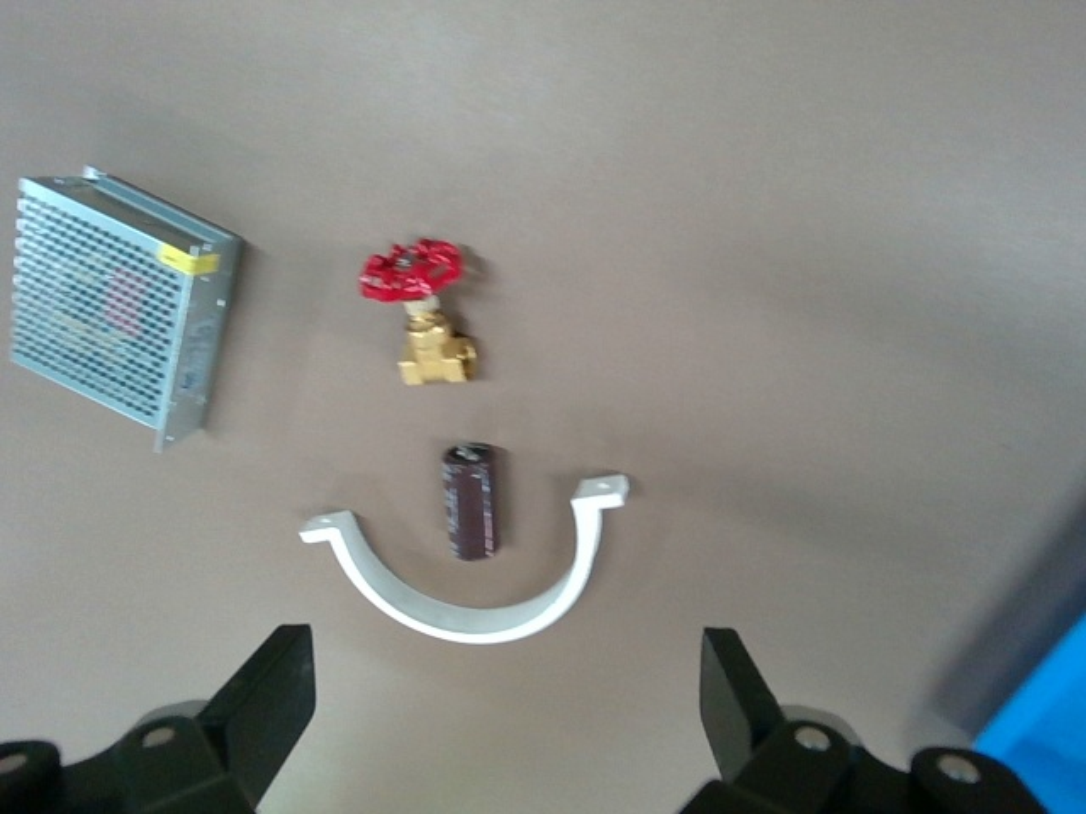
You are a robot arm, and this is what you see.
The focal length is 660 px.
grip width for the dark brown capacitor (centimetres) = 3
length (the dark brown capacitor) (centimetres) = 7
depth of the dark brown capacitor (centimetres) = 36
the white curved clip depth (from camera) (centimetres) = 41
